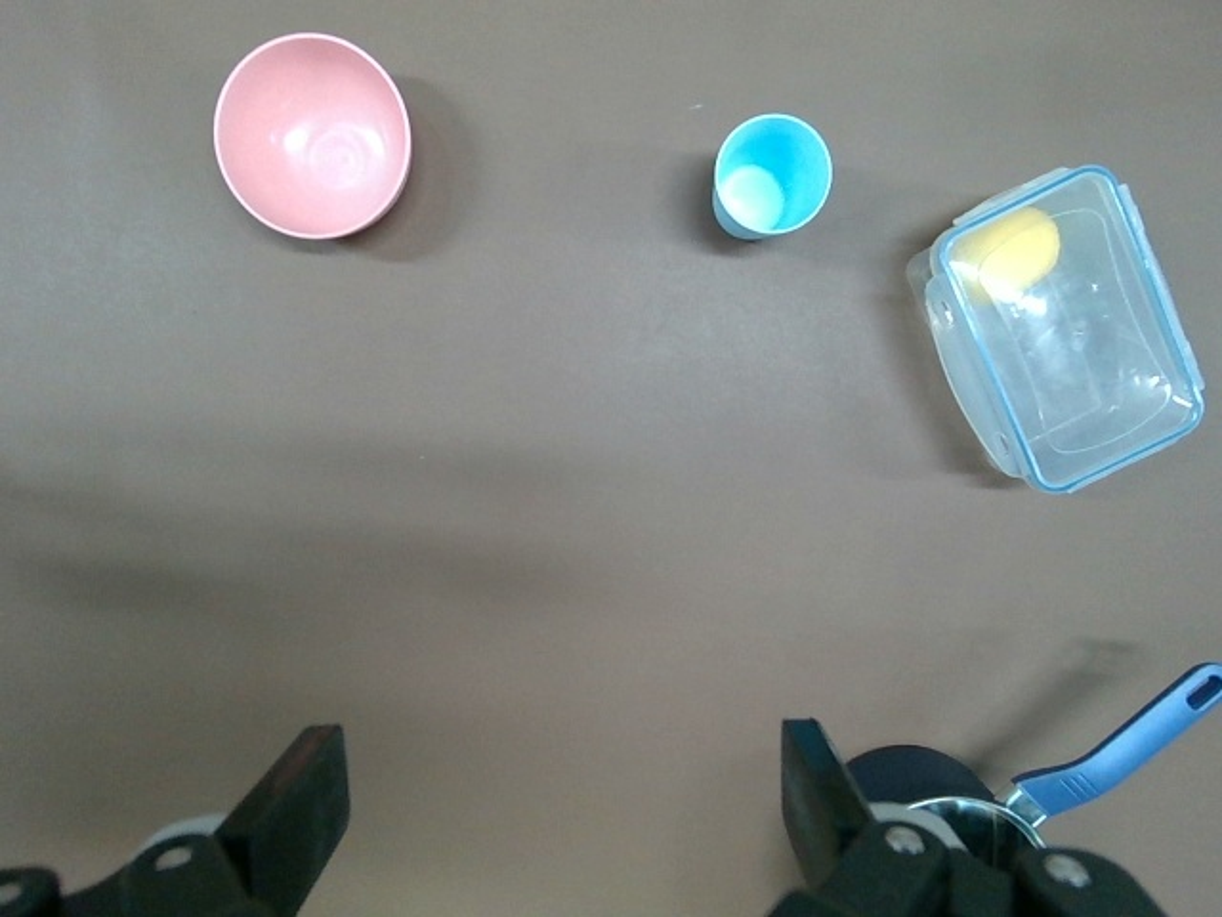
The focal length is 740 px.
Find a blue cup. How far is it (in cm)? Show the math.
Pixel: (774, 161)
Opposite edges: (772, 115), (772, 235)
Apparent size = 235 − 115 = 120 px
Real size ≈ 8.6 cm
Depth = focal length × real size / apparent size = 740 × 8.6 / 120 = 53.0 cm
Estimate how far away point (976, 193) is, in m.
0.558
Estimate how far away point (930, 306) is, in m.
0.526
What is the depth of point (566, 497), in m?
0.583
